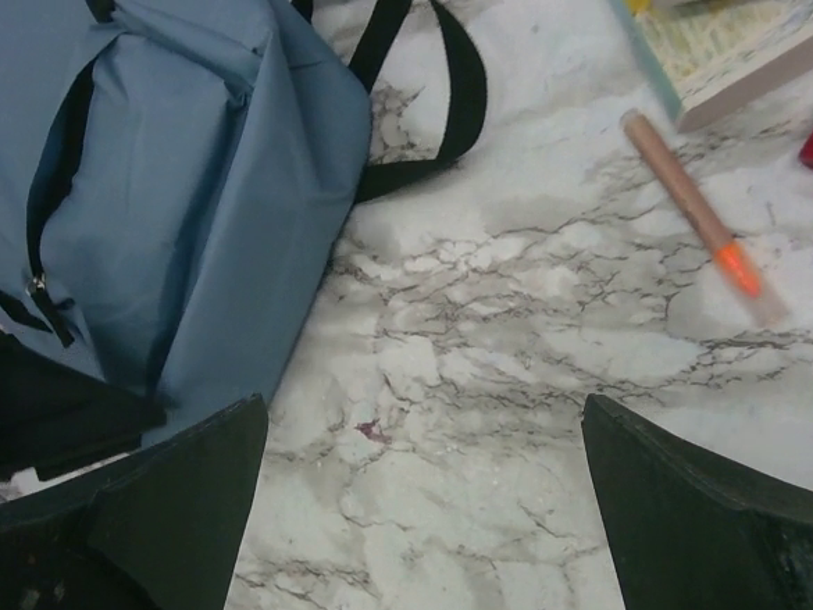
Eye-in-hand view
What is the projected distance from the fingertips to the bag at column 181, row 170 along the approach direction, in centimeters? ~19.9 cm
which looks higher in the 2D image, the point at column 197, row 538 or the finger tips the finger tips
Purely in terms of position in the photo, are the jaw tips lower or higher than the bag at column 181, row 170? lower
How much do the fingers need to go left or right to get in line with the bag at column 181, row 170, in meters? left: 0.147 m
